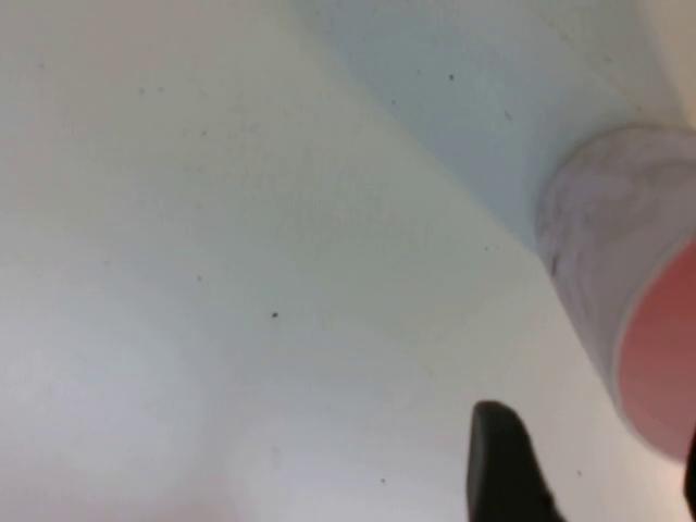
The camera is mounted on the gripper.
### Is the cup at (604,272) farther from the camera than pixel (376,92), or is it the other way around?
pixel (376,92)

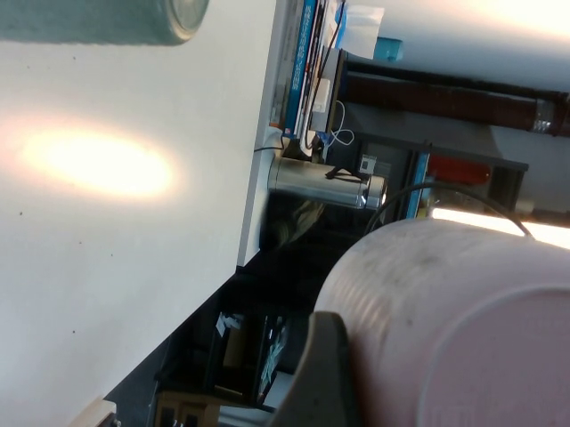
### Is pixel (567,97) farther from the camera than pixel (373,363), or is it the other way around?
pixel (567,97)

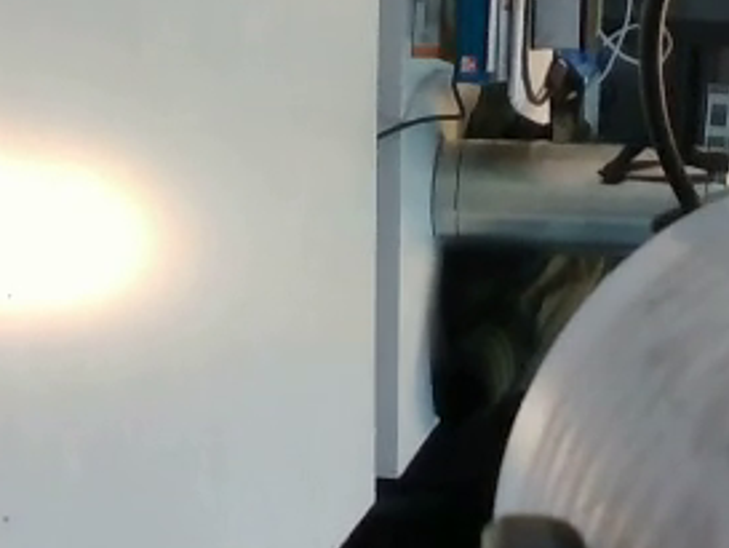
### Is pixel (401,57) farther from the camera than pixel (484,359), or is it the other way around?
pixel (484,359)

